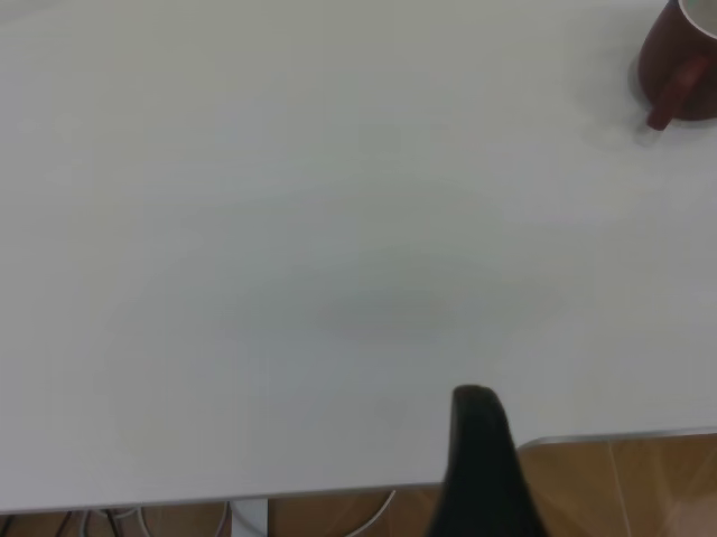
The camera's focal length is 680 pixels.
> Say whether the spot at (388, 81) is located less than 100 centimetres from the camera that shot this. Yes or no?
yes
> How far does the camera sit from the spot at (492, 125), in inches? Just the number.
22.1
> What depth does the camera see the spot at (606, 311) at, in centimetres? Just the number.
49.2
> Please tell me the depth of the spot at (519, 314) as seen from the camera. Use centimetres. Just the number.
49.2
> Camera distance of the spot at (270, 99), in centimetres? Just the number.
57.7
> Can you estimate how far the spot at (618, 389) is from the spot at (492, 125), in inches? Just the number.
9.1
